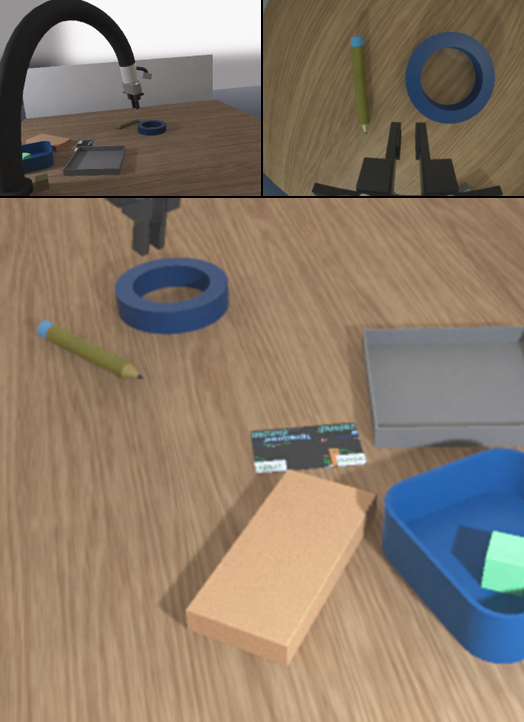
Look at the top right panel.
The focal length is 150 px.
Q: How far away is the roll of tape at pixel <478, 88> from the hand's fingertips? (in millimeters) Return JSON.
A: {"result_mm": 112}
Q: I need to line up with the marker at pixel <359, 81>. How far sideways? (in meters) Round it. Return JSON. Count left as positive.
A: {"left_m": 0.06}
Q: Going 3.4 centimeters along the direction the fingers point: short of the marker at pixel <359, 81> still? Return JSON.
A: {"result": true}
